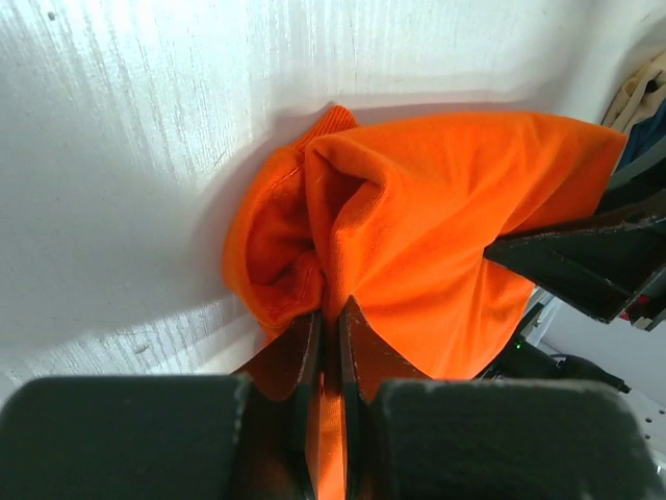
How far is pixel (389, 52) from where the picture was taken?
(A) 75 mm
(B) 124 mm
(C) 46 mm
-> B
Tell me the distance from the viewpoint to pixel (326, 266).
(A) 252 mm
(B) 354 mm
(C) 128 mm
(D) 180 mm
-> C
how far away is pixel (561, 319) from the camera in this shot
(A) 838 mm
(B) 1576 mm
-> A
which one closer to camera, pixel (122, 113) or pixel (616, 424)?
(A) pixel (616, 424)
(B) pixel (122, 113)
-> A
